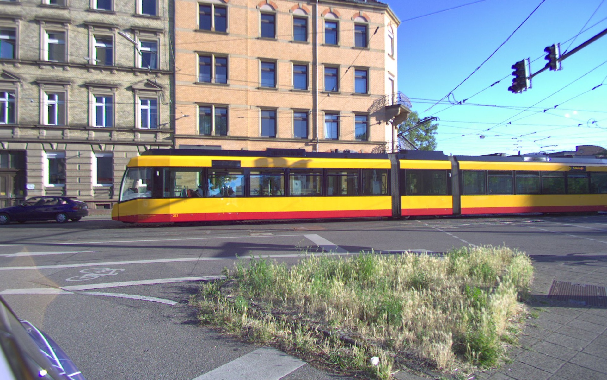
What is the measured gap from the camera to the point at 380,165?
50.1ft

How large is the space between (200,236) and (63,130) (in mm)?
15320

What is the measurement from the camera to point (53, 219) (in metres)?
15.7

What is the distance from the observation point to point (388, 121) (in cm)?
2436

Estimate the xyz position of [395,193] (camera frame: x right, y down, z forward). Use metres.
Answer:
(4.70, 0.19, 15.39)

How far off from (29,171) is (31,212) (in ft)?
16.6

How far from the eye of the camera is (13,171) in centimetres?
1890

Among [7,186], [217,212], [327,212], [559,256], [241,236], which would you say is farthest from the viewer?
[7,186]

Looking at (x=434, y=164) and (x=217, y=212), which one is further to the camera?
(x=434, y=164)

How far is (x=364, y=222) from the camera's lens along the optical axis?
14.4m

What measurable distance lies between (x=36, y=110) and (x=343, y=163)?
61.5 feet

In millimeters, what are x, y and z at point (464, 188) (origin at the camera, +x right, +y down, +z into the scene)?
(8563, -21, 16335)

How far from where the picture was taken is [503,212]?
55.0 feet

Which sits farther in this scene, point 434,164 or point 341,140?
point 341,140

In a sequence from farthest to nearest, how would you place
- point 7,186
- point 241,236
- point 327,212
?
point 7,186, point 327,212, point 241,236

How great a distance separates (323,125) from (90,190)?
52.0ft

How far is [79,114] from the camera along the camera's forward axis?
1960 cm

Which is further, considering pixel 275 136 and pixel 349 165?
pixel 275 136

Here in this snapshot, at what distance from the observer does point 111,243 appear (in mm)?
8990

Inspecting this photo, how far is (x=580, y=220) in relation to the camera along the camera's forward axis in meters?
14.5

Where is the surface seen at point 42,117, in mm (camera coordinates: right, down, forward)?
(-15547, -4223, 19148)

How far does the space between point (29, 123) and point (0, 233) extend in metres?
10.1

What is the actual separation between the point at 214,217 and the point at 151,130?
10.2 meters
